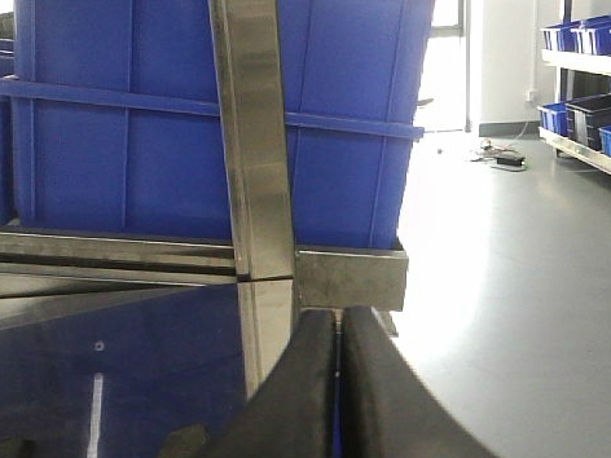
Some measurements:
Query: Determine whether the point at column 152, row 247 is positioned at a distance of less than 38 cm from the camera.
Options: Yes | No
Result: No
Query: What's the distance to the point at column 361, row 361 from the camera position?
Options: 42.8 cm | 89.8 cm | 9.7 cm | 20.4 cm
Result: 9.7 cm
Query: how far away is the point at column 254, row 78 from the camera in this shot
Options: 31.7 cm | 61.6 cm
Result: 61.6 cm
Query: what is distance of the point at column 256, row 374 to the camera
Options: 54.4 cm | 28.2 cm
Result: 54.4 cm
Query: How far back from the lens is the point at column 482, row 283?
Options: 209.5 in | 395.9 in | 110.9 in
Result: 110.9 in
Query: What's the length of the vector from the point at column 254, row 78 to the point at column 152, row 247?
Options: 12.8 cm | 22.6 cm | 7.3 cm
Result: 22.6 cm
